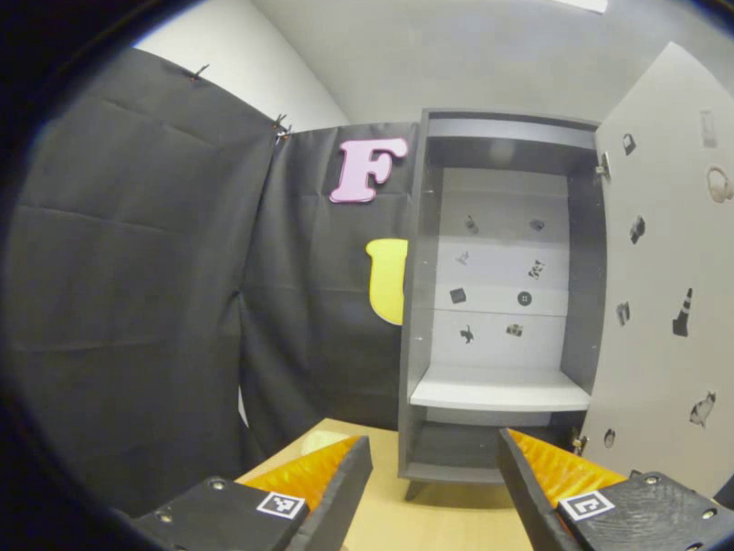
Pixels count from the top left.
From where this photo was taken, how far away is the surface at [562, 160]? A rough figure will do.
About 57 cm from the camera.
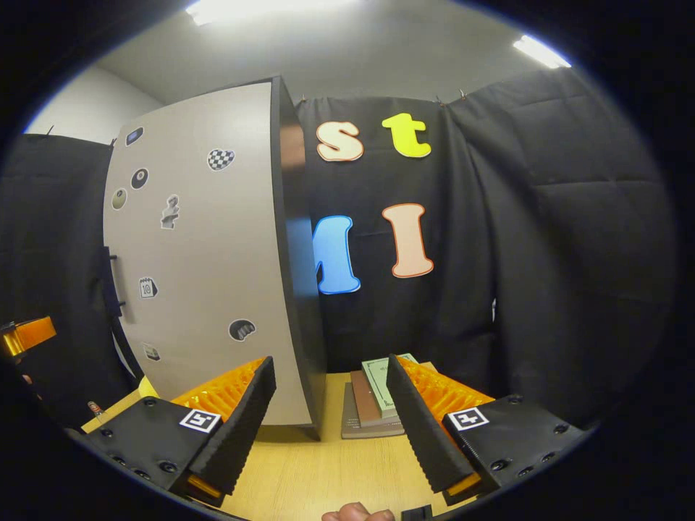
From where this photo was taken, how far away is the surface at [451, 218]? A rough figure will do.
About 84 cm from the camera.
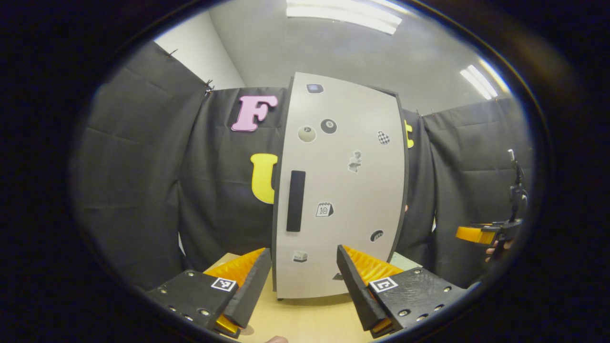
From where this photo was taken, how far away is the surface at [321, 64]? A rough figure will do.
About 158 cm from the camera.
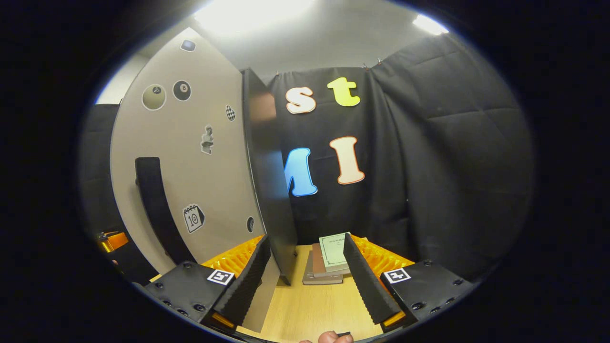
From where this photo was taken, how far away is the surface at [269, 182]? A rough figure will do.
About 46 cm from the camera.
